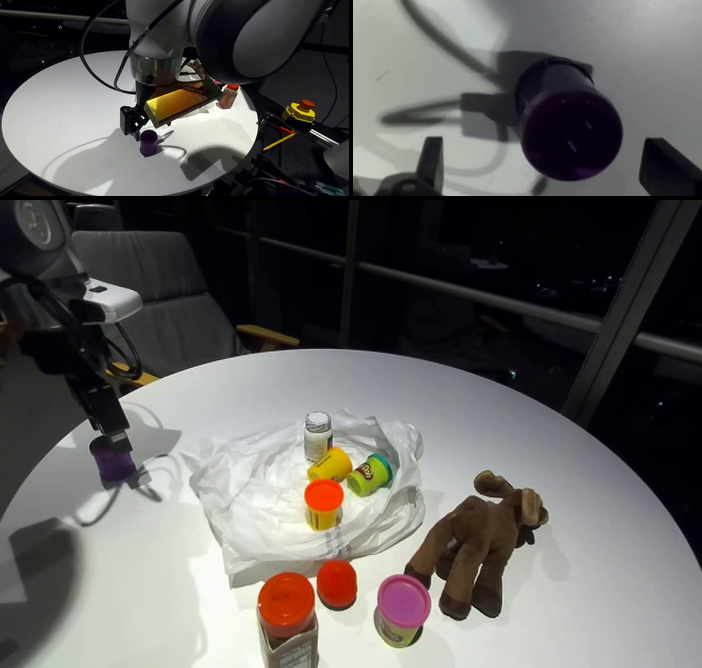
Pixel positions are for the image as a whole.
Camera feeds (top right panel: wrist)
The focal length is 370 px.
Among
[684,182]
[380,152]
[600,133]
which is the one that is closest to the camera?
[684,182]

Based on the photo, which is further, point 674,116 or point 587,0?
point 674,116

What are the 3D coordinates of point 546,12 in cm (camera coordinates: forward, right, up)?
(20.4, 1.0, 4.6)

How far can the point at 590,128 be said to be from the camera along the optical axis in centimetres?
16.4

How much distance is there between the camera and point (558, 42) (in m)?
0.211

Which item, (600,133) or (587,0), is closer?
(600,133)

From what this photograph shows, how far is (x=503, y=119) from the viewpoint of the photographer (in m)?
0.227

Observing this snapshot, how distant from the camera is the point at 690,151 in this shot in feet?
0.809

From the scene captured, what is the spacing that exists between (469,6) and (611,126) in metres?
0.097

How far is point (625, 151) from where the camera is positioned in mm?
243

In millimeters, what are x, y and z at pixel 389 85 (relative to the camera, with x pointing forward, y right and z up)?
(211, -82, 7)

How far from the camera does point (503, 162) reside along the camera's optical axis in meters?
0.239

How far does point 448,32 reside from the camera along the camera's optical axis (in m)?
0.203

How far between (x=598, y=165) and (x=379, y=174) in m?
0.146

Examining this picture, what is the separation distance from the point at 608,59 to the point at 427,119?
112 millimetres

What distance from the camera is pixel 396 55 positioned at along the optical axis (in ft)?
0.671

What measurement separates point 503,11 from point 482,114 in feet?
0.206
